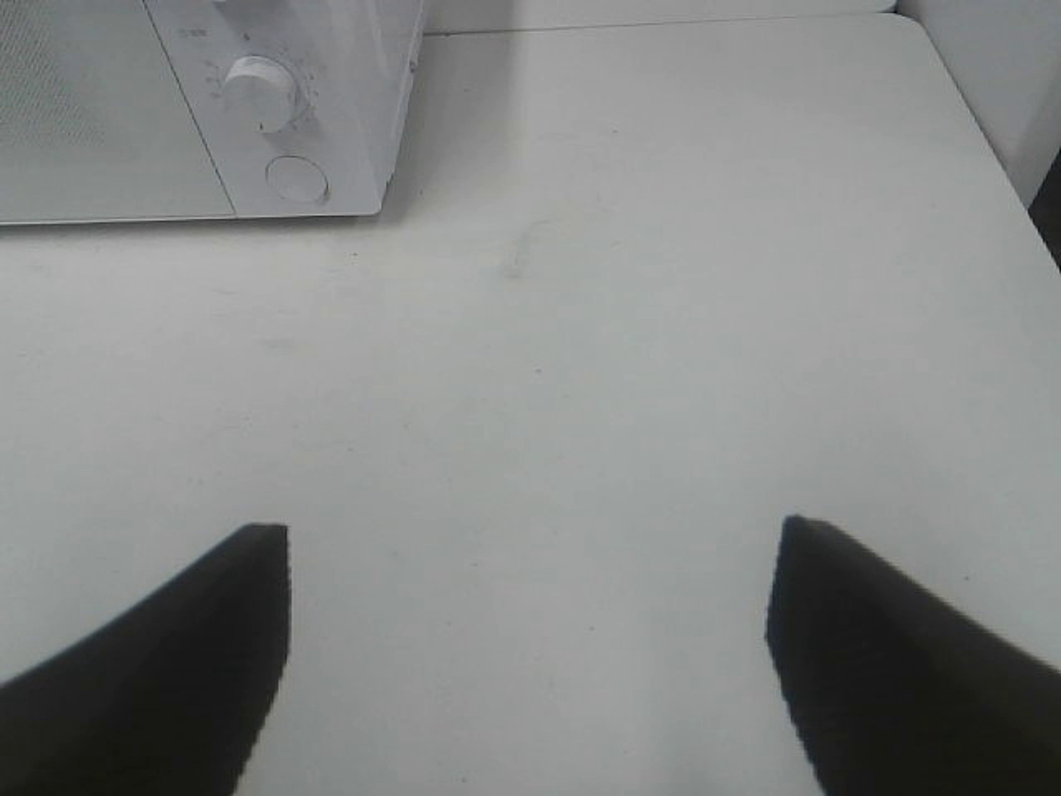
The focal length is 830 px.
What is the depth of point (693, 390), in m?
0.441
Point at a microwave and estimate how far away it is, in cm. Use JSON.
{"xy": [150, 108], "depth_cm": 46.3}
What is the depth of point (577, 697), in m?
0.346
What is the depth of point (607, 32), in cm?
66.5
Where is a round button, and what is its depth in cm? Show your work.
Position in the image: (295, 178)
Edge pixels: (267, 179), (325, 179)
Apparent span = 325 − 267 = 58 px
Actual span ≈ 3.5 cm
Depth = focal length × actual span / apparent span = 830 × 3.5 / 58 = 50.1 cm
